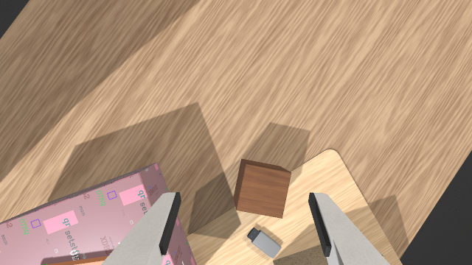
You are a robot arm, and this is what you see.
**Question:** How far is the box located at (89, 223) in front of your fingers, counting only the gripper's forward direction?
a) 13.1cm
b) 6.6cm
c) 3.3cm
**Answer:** b)

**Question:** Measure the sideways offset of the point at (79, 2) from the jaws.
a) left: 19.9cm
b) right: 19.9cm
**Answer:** a)

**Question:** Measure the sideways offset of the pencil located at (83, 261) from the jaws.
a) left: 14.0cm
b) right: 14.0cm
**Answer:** a)

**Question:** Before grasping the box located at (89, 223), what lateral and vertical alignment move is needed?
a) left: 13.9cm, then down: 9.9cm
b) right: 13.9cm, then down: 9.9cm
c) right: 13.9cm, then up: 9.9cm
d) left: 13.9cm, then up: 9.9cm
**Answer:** a)

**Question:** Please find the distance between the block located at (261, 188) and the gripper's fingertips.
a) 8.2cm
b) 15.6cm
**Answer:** b)

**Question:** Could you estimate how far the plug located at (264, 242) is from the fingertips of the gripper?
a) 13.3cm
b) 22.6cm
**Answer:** b)

